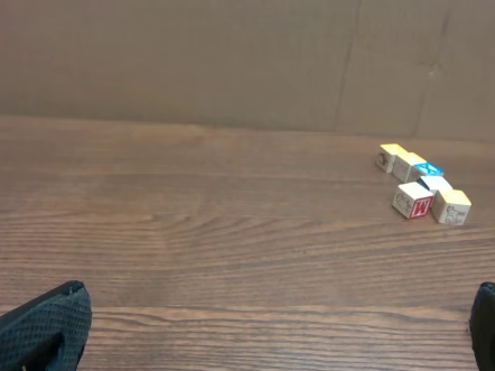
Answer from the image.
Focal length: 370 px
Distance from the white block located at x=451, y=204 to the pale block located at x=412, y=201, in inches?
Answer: 1.7 in
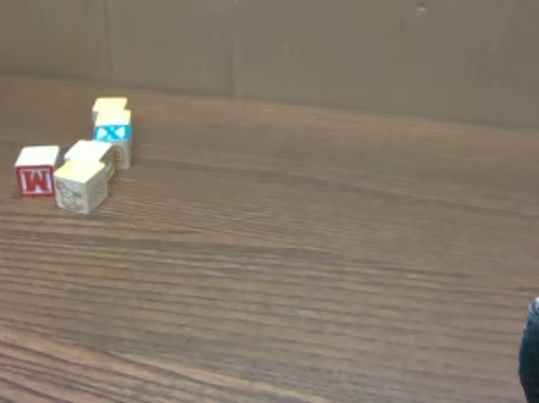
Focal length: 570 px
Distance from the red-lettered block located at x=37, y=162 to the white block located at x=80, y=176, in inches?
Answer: 1.7 in
